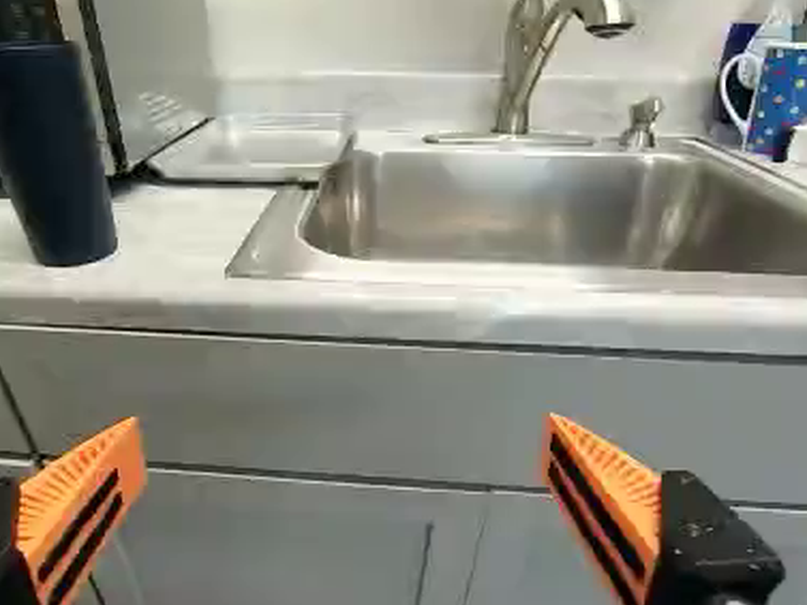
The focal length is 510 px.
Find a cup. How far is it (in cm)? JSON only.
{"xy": [797, 71], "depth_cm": 66.7}
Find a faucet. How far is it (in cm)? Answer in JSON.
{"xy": [602, 9], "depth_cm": 54.5}
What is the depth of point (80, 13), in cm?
47.7
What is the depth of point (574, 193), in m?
0.786
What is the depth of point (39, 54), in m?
0.355
